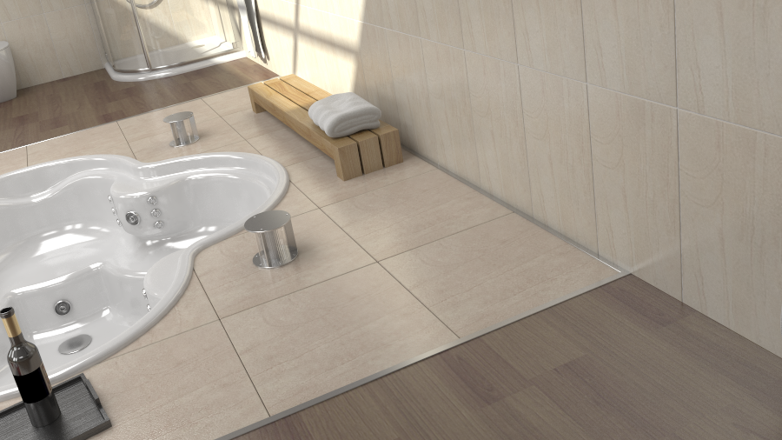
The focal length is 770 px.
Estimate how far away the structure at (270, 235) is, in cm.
246.0
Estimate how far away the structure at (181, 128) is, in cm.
379.8
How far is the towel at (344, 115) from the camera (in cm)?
316.4
